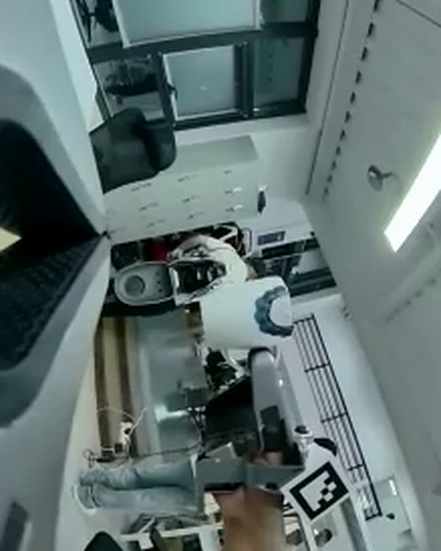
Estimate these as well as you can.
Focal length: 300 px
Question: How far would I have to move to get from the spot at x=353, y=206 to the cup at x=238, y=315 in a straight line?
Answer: 11.2ft

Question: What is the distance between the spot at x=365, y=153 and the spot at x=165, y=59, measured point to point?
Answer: 7.1ft

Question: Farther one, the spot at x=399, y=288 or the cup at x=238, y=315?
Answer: the spot at x=399, y=288

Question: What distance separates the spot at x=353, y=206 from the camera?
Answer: 10.7ft

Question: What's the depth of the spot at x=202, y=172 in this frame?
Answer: 9.3ft

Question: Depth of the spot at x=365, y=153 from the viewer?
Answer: 8.7ft

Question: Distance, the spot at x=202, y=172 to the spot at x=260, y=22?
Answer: 5.1ft

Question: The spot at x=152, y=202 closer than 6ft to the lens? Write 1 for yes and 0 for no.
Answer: 0

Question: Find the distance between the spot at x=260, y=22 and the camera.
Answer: 7.3ft

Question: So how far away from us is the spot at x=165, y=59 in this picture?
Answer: 8.0ft

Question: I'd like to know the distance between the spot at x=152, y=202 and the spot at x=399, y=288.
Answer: 8.4ft

